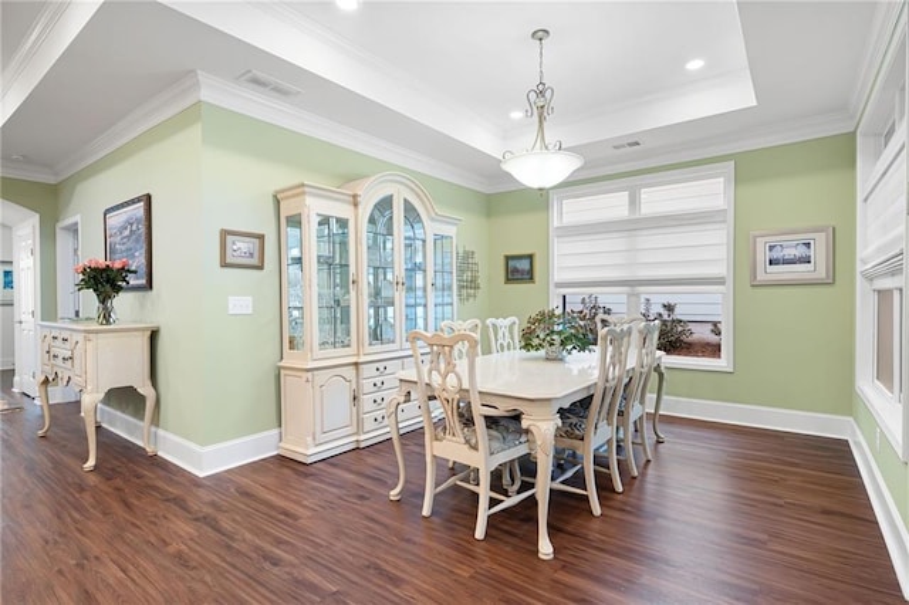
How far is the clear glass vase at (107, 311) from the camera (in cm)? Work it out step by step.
Opposite edges: (106, 297), (106, 325)
Actual size ≈ 21.8 cm
Size in pixels = 325 - 297 = 28 px
Focal length ≈ 470 px
Depth = focal length × actual size / size in pixels = 470 × 21.8 / 28 = 365.9 cm
